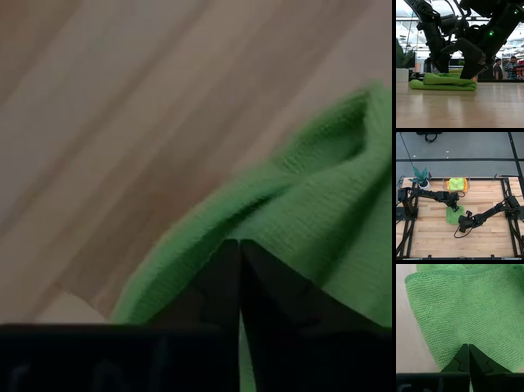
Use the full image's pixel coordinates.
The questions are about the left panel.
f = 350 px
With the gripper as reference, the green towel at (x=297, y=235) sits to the right.
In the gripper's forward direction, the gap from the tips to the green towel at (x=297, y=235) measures 0.9 cm.
